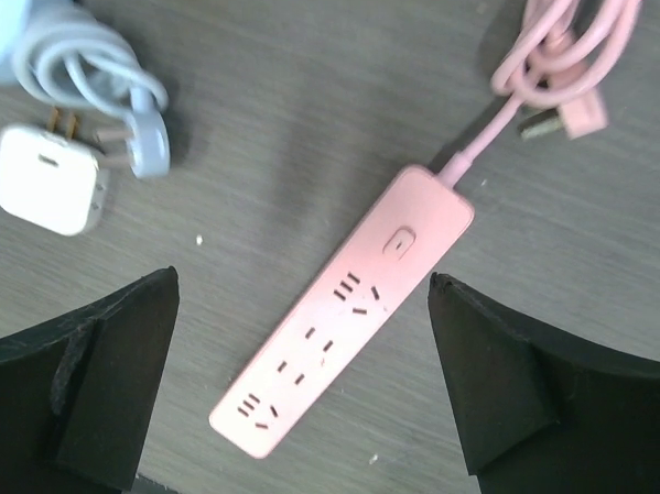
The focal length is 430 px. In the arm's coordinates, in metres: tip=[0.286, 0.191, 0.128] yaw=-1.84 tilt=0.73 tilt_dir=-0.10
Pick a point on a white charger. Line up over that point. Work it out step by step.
White charger: at (51, 179)
Going straight down, the gripper lands at: (333, 230)
Offset right in the image ~ -0.170 m
Offset up in the image ~ 0.029 m
Image right, in the arm's axes = (cos(yaw), sin(yaw)) = (cos(-1.84), sin(-1.84)) = (-0.266, -0.964)
Image up, in the arm's axes = (-sin(yaw), cos(yaw)) = (0.964, -0.266)
Move = offset right * image right + offset up * image up = -0.170 * (-0.266, -0.964) + 0.029 * (0.964, -0.266) = (0.073, 0.156) m
New position = tip + move = (0.286, 0.191) + (0.073, 0.156) = (0.359, 0.347) m
Length of the move = sqrt(0.073**2 + 0.156**2) = 0.172 m
Lined up already (within 0.02 m)? 0.172 >= 0.02, so no
